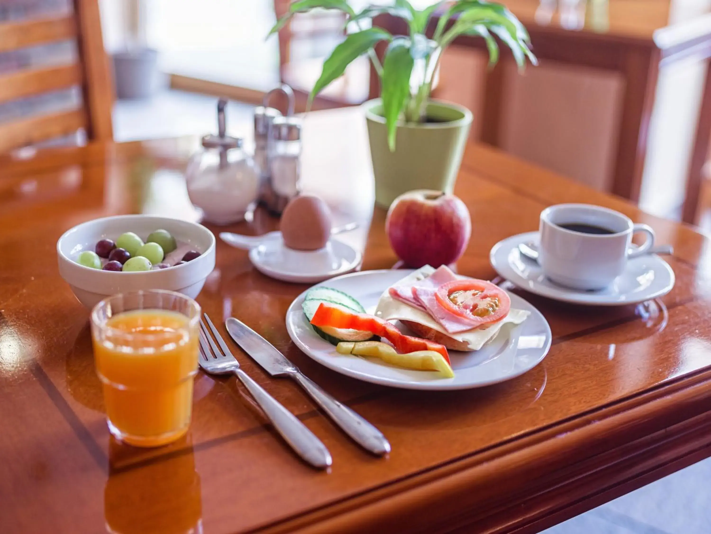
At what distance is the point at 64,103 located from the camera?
6.76 ft

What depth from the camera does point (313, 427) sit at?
1.99 ft

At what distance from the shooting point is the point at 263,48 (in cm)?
505

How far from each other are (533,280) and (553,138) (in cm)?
204

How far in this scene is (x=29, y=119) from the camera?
1515 millimetres

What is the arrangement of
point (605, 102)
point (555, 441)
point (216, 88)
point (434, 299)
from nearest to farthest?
point (555, 441) → point (434, 299) → point (605, 102) → point (216, 88)

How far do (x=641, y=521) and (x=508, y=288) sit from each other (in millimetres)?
651

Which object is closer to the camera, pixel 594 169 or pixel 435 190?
pixel 435 190

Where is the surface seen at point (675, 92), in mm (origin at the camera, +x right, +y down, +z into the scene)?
(1228, -667, 2857)

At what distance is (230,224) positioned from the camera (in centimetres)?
106

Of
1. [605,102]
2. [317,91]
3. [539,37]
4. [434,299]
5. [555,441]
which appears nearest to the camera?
[555,441]

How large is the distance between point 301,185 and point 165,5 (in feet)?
13.2

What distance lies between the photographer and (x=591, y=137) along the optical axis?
268 centimetres

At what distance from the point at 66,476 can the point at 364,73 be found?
2181 mm

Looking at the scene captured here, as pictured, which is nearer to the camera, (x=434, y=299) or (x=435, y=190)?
(x=434, y=299)

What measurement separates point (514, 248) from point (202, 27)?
14.7ft

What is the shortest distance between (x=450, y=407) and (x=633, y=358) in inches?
8.4

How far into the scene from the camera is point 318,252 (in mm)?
932

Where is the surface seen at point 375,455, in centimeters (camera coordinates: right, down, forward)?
(2, 15, 57)

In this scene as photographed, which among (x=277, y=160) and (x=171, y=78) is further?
(x=171, y=78)

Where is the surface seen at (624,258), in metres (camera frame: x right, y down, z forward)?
(0.30, -0.01, 0.84)

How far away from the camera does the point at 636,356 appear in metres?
0.74

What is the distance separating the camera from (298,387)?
26.1 inches
